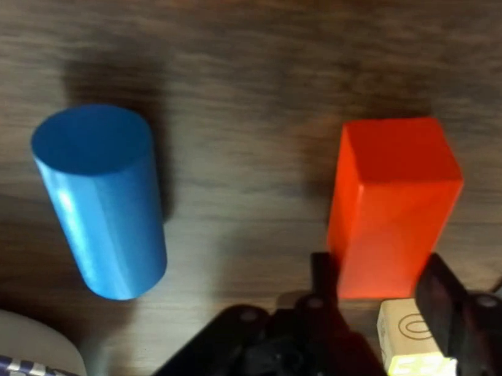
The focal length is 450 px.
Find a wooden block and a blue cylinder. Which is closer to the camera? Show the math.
Wooden block: at (414, 360), depth ≈ 21.5 cm
Blue cylinder: at (92, 143), depth ≈ 11.8 cm
Depths: 11.8 < 21.5
Closer: blue cylinder
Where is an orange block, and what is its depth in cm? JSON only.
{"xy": [398, 184], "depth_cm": 12.1}
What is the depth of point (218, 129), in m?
0.138
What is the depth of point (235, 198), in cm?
16.2
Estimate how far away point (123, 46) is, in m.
0.116
